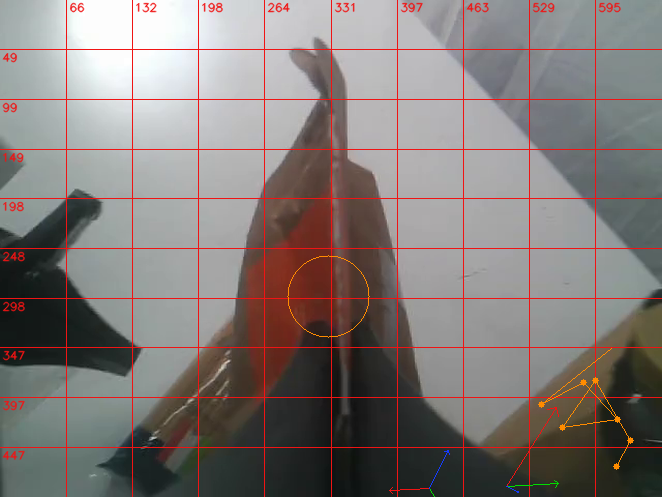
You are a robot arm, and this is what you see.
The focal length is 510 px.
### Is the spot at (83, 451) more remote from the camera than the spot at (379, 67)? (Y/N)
N.

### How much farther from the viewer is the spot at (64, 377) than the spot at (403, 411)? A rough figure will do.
~16 in.

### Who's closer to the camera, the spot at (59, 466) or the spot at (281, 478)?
The spot at (281, 478).

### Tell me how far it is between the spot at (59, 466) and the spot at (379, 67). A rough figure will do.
~30 in.

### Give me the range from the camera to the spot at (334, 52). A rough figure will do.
~36 in.

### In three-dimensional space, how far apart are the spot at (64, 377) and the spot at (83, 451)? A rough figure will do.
~3 in.

